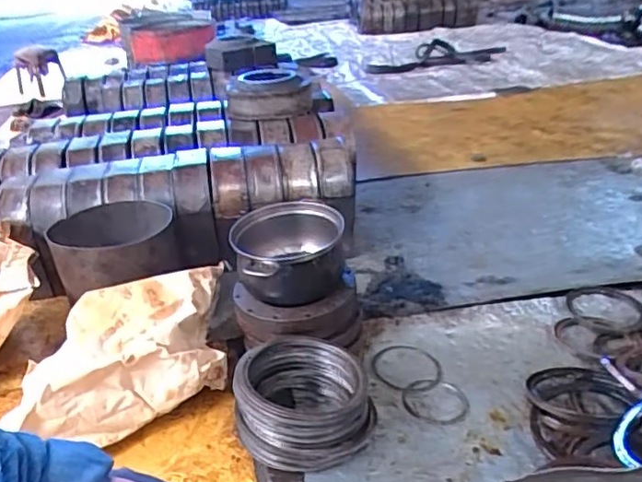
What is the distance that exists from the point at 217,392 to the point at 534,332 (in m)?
0.68

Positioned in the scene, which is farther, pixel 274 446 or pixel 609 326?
pixel 609 326

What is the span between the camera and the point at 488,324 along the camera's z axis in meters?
1.27

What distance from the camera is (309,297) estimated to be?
1099 mm

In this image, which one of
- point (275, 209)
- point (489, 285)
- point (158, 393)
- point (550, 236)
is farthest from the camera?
point (550, 236)

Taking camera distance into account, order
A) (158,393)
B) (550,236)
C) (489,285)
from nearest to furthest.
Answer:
(158,393) < (489,285) < (550,236)

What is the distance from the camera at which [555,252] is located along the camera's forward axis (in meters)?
1.65

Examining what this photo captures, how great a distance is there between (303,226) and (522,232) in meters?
0.76

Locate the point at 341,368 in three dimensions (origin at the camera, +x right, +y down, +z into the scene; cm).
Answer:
(3.5, 23.0, 104.3)

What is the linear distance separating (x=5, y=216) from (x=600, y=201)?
185.5cm

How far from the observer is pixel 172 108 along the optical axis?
258.0 cm

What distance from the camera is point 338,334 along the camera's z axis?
3.613 feet

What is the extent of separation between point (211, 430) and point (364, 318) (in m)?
0.43

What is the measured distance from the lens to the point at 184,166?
63.05 inches

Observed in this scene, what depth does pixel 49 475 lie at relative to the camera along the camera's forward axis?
31.4 cm

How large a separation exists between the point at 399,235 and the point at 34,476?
152.3 centimetres

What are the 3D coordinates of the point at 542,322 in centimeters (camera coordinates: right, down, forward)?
(47.6, 17.6, 129.7)

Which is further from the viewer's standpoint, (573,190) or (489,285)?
(573,190)

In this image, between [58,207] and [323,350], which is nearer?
[323,350]

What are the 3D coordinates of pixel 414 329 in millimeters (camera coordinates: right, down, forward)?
(195, 188, 1246)

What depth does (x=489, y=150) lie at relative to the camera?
2545 mm

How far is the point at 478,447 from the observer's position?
999 mm

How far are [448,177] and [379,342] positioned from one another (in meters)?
1.18
